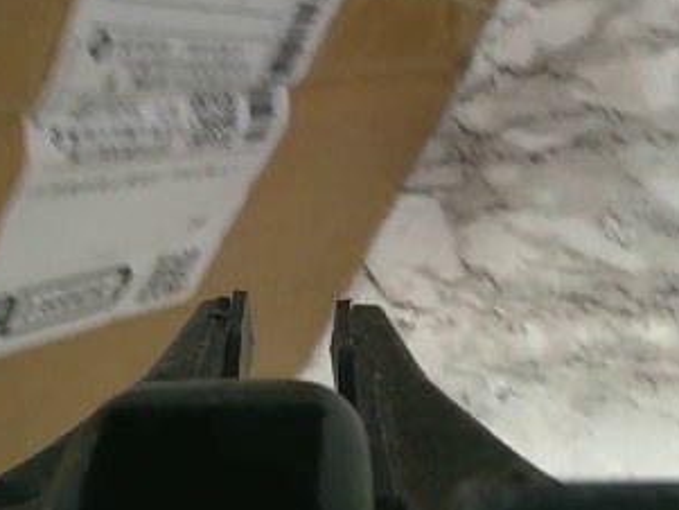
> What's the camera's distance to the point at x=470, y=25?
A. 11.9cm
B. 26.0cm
B
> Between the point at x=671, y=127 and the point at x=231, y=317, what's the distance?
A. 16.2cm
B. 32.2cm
A
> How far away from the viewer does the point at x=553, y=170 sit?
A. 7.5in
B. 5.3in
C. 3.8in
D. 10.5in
D
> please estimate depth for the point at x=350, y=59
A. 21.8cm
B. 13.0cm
A
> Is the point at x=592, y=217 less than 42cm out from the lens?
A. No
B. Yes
B
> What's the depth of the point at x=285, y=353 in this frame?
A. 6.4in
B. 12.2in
B
